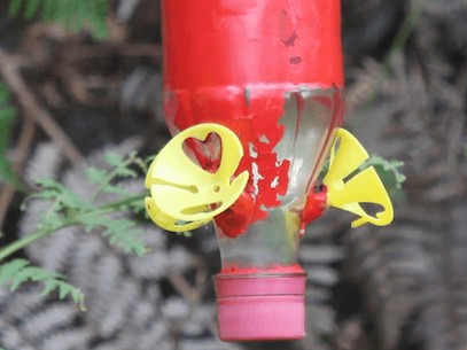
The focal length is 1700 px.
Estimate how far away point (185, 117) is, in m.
0.596
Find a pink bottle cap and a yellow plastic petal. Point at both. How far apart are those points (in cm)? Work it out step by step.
Pink bottle cap: at (261, 306), depth: about 57.9 cm
Yellow plastic petal: at (192, 181), depth: about 58.0 cm
Offset across the image: about 4.9 cm
Depth offset = 58.0 - 57.9 = 0.1 cm
Distance = sqrt(offset across the image^2 + depth offset^2) = sqrt(4.9^2 + 0.1^2) = 4.9 cm
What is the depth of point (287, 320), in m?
0.580
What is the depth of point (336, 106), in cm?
61.3
